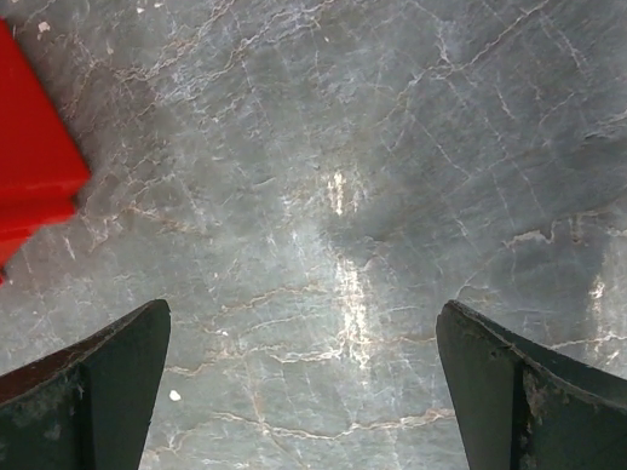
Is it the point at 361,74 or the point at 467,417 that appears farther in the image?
the point at 361,74

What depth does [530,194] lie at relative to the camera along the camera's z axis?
165 millimetres

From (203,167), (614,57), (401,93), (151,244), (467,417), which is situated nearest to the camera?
(467,417)

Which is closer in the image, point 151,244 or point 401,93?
point 401,93

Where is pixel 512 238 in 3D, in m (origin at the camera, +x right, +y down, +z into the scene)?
(0.071, 0.001, 0.170)

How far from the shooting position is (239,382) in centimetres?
23.6

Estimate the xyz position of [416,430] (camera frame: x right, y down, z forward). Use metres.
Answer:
(0.044, 0.084, 0.200)

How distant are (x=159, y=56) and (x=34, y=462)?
18.7 centimetres

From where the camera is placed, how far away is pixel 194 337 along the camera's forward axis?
9.51 inches

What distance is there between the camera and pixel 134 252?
0.247 m

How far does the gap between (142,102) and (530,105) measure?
0.168 meters

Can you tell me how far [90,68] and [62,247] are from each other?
102 millimetres

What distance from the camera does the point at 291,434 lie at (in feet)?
0.749

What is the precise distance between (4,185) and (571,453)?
8.78 inches

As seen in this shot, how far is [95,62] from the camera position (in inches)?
9.16

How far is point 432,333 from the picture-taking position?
18.9 centimetres

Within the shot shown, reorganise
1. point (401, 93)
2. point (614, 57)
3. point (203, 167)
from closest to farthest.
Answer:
point (614, 57) → point (401, 93) → point (203, 167)

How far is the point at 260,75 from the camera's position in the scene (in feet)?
0.650

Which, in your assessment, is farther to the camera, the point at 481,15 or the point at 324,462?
the point at 324,462

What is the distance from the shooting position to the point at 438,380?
0.629 feet

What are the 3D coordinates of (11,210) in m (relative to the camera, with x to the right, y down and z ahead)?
(-0.136, -0.011, 0.210)

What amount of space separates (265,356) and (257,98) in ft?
0.387

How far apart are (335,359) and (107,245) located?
0.456ft
